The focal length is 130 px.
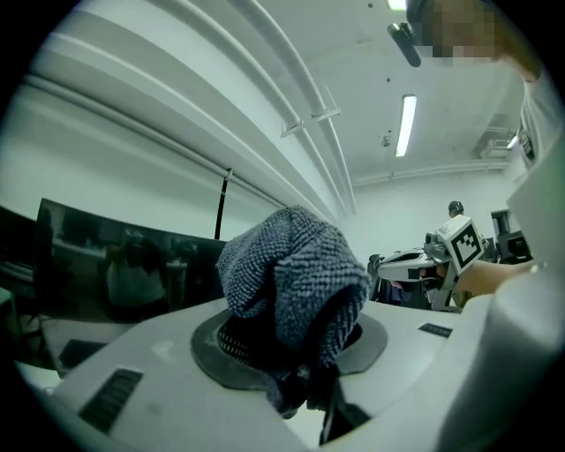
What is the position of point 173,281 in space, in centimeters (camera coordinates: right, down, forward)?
(-25.6, 13.1, 24.4)

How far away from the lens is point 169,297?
0.228 meters

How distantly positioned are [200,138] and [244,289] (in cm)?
87.2

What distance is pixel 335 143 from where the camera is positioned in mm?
914

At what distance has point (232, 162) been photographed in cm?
83.1

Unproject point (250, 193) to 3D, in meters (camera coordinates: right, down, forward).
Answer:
(-0.289, -0.268, 1.111)

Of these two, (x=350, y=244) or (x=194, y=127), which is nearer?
(x=194, y=127)

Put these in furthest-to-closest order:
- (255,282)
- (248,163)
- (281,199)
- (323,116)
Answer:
(281,199) → (248,163) → (323,116) → (255,282)

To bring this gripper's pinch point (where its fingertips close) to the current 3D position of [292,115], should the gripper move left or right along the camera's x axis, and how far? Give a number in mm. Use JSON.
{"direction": "right", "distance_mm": 46}

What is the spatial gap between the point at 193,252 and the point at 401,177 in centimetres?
377.2

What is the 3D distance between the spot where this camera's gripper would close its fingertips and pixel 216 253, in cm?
32.2

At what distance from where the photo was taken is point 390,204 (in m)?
2.477

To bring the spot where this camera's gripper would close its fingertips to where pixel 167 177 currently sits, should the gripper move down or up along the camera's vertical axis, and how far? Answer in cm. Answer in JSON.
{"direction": "up", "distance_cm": 30.7}

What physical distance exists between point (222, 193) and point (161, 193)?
0.390m

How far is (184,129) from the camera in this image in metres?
0.520

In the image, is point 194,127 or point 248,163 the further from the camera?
point 248,163

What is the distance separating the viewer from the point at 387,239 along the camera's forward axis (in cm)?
233.7

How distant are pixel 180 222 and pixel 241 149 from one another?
580 mm

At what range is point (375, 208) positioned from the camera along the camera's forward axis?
2637 millimetres

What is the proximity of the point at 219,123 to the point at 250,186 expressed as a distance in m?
0.531

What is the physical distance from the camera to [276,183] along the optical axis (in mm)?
1104

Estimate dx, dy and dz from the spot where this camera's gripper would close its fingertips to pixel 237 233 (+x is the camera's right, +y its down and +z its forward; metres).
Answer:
(-0.348, 0.010, 0.843)

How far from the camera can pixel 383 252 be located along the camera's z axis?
90.71 inches

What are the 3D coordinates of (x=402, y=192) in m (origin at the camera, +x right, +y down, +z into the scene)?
(2.661, -0.724, 2.390)

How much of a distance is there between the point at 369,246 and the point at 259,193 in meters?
2.505

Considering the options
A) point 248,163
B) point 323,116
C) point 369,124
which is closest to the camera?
point 323,116

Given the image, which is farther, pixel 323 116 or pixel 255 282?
pixel 323 116
